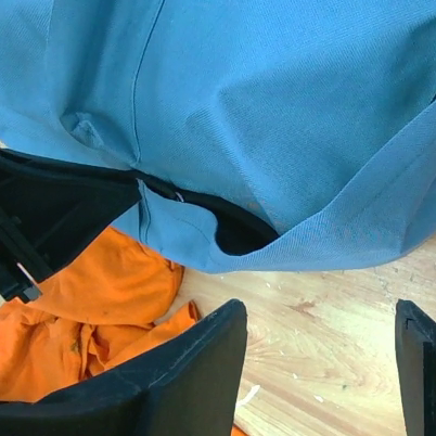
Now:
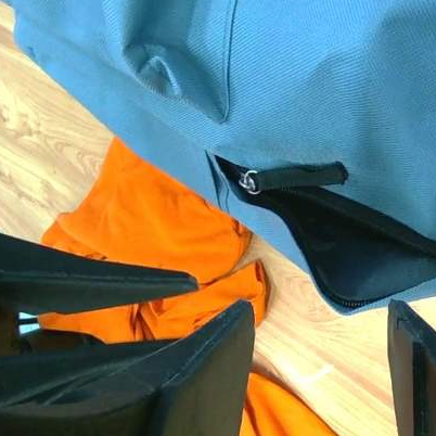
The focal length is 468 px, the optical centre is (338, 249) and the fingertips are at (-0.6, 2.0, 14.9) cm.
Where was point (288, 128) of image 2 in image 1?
[181, 164]
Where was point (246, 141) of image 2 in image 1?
[158, 175]
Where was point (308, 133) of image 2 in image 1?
[195, 167]
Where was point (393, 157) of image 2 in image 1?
[245, 180]
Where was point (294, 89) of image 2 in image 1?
[176, 137]
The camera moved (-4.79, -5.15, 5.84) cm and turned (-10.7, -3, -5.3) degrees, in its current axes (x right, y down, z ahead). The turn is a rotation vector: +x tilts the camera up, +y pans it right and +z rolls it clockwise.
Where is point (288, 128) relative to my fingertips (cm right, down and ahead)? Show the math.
Same point in image 1: (181, 164)
Lens distortion: small
Without the rotation = (181, 164) rotated by (10.7, 3, 5.3) degrees = (213, 58)
Disparity in x = 213 - 288 = -75 px
Pixels from centre = 213 - 338 = -125 px
Depth = (focal length * move right - pixels from centre * move ahead) / disparity = (468 * (-4.79) - (-125) * 5.84) / (-75) = (-2241.72 - (-730)) / (-75) = -1511.72 / (-75) = 20.2 cm
Right of the camera = (x - centre x) * depth / focal length = (288 - 338) * 20.2 / 468 = -2.2 cm
Down from the camera = (y - centre y) * depth / focal length = (128 - 249) * 20.2 / 468 = -5.2 cm
Offset = (right, down, depth) - fingertips = (-2.2, -5.2, 20.2) - (-0.6, 2.0, 14.9) = (-1.6, -7.2, 5.3) cm
Is that point where the fingertips would close? no
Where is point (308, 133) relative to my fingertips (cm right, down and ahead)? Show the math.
Same point in image 1: (195, 167)
Lens distortion: small
Without the rotation = (195, 167) rotated by (10.7, 3, 5.3) degrees = (227, 62)
Disparity in x = 227 - 308 = -81 px
Pixels from centre = 227 - 338 = -111 px
Depth = (focal length * move right - pixels from centre * move ahead) / disparity = (468 * (-4.79) - (-111) * 5.84) / (-81) = (-2241.72 - (-648.24)) / (-81) = -1593.48 / (-81) = 19.7 cm
Right of the camera = (x - centre x) * depth / focal length = (308 - 338) * 19.7 / 468 = -1.3 cm
Down from the camera = (y - centre y) * depth / focal length = (133 - 249) * 19.7 / 468 = -4.9 cm
Offset = (right, down, depth) - fingertips = (-1.3, -4.9, 19.7) - (-0.6, 2.0, 14.9) = (-0.7, -6.9, 4.8) cm
Is that point where the fingertips would close? no
